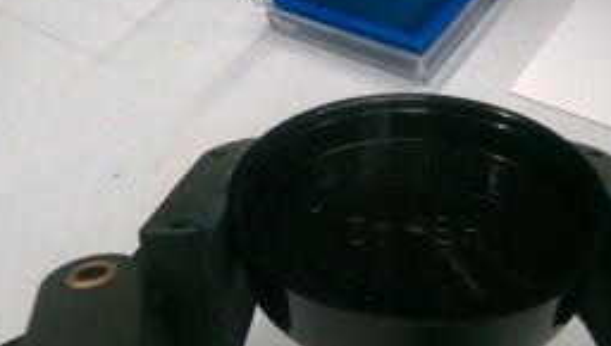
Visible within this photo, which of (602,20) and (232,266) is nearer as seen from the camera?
(232,266)

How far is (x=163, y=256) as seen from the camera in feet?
0.264

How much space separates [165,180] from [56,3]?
0.172 m

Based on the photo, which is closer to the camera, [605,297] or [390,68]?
[605,297]

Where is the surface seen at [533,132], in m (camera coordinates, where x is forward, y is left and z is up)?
(0.103, -0.047, 0.009)

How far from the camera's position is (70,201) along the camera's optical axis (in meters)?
0.220

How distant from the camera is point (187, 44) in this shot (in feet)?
0.885

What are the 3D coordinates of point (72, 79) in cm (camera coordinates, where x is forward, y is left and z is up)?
(27.3, 11.2, 4.5)

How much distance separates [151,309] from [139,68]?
0.212m

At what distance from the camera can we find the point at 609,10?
21.3cm

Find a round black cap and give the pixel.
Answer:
(416, 235)

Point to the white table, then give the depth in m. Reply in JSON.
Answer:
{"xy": [22, 130], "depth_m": 0.258}

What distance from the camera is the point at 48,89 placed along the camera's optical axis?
273mm

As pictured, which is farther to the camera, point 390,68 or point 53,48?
point 53,48

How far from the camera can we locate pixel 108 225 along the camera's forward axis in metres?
0.207

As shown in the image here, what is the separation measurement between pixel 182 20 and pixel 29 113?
8.6 centimetres

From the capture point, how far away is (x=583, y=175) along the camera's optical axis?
9.1 cm

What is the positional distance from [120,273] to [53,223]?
15.3cm

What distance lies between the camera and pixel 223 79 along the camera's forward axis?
0.246 m
